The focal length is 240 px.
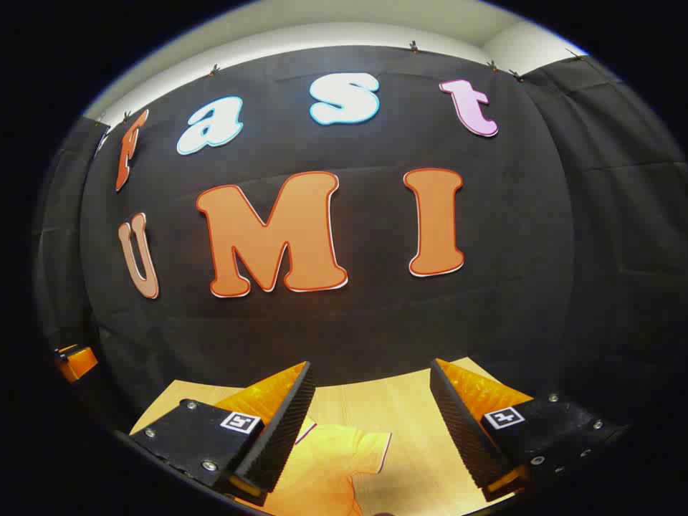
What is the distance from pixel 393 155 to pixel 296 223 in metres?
0.307

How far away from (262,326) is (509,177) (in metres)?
0.882

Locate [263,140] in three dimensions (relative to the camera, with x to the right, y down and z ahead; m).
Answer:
(-0.212, -0.336, 0.489)

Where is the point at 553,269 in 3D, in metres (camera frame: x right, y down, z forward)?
(0.612, 0.035, 0.465)

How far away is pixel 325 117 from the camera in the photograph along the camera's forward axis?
49.4 cm

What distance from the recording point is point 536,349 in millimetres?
481

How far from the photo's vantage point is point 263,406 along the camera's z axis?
8.0 centimetres

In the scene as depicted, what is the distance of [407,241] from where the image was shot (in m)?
0.542

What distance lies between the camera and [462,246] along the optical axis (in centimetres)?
55.8

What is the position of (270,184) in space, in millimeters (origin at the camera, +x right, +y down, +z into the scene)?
(-176, -196, 500)

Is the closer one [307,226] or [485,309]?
[307,226]

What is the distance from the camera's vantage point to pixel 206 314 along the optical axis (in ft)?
1.759

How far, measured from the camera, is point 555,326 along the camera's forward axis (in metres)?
0.432

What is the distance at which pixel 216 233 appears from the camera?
1.639 ft

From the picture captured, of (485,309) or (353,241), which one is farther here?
(485,309)

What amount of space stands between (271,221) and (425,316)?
1.573 feet

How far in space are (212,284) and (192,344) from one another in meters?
0.275

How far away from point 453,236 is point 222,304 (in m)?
0.638

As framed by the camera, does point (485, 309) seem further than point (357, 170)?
Yes

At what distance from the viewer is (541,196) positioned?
0.490 metres

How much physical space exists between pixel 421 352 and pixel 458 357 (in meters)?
0.148
